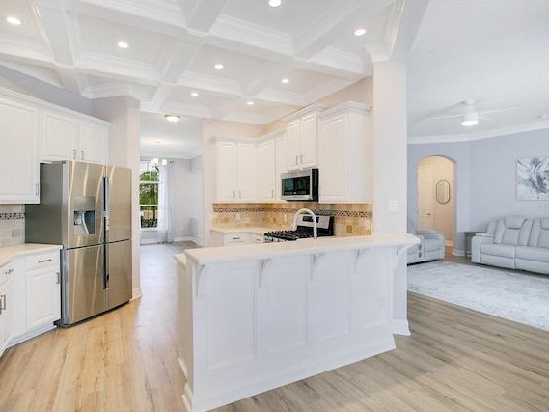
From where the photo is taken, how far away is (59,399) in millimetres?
2123

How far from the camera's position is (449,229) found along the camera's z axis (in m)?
9.20

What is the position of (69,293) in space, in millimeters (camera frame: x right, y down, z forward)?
(-2224, 953, 3356)

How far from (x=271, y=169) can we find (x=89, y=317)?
321 cm

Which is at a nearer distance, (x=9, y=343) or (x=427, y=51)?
(x=9, y=343)

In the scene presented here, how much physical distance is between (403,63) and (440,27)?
1.51 ft

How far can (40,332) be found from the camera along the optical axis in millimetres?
3182

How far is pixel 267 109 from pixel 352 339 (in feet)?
12.7

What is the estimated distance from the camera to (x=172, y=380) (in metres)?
2.38

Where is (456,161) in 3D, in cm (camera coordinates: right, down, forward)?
(445, -109, 780)

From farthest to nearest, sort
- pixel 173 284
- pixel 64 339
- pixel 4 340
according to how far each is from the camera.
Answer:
1. pixel 173 284
2. pixel 64 339
3. pixel 4 340

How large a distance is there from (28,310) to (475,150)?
29.0 ft

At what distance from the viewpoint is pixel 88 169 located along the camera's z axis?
356 centimetres

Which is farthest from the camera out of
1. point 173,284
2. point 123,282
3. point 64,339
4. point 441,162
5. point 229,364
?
point 441,162

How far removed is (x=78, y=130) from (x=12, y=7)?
1.53 m

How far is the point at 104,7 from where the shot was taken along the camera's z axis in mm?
2328

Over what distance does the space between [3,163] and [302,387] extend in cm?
343

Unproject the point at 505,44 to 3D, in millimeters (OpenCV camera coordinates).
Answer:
(2395, -1677, 3335)

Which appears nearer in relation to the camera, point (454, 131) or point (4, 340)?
point (4, 340)

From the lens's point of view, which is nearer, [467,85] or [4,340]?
[4,340]

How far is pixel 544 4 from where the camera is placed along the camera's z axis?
266 cm

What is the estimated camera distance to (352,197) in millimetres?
3550

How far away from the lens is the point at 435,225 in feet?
31.4
